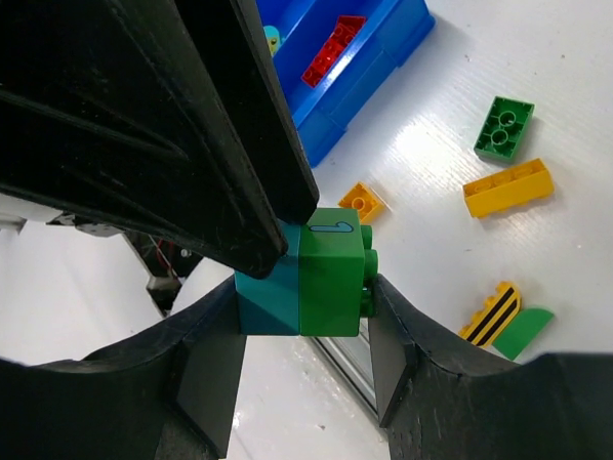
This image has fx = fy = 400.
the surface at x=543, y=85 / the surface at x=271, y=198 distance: 12.3 inches
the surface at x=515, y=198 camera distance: 12.1 inches
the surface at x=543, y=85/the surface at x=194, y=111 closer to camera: the surface at x=194, y=111
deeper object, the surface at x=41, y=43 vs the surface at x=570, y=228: the surface at x=570, y=228
